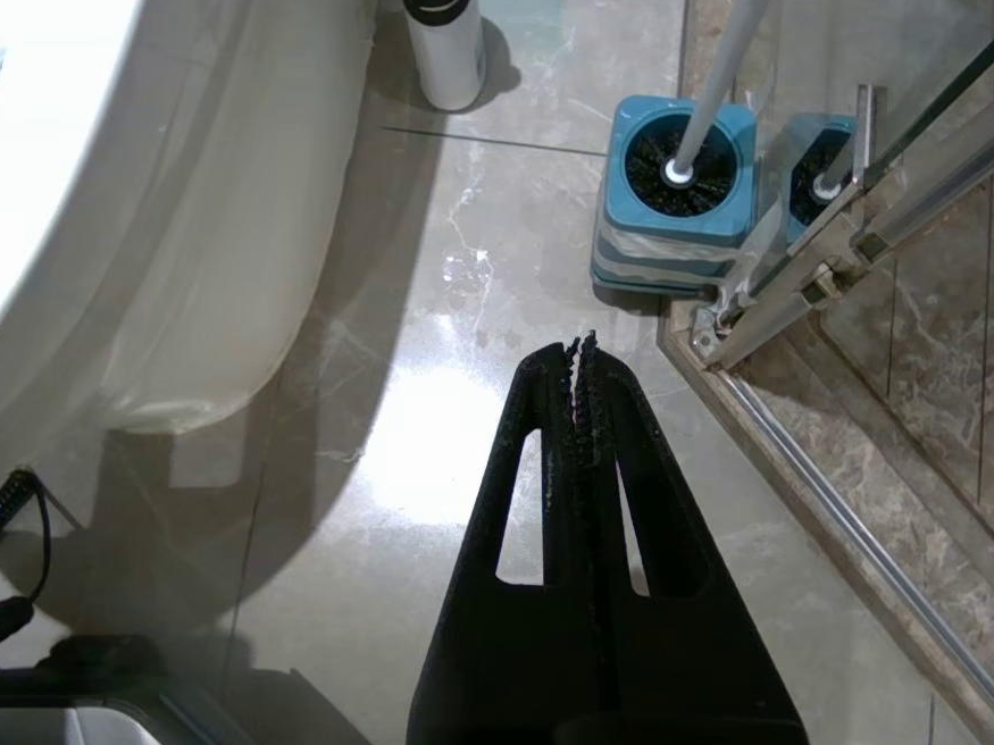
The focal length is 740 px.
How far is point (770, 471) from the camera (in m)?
0.621
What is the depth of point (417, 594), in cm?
63.4
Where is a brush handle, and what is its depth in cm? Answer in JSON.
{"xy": [717, 74], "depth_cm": 40.1}
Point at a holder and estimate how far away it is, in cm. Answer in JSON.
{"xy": [673, 210], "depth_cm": 51.2}
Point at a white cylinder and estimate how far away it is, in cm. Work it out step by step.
Pixel: (443, 47)
Endpoints: (415, 56), (484, 45)
Size in pixels = √((484 - 415)² + (56 - 45)²) = 70 px
Real size ≈ 6.1 cm
Distance from the camera = focal length · real size / size in pixels = 740 · 6.1 / 70 = 64.5 cm
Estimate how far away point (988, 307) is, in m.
0.648
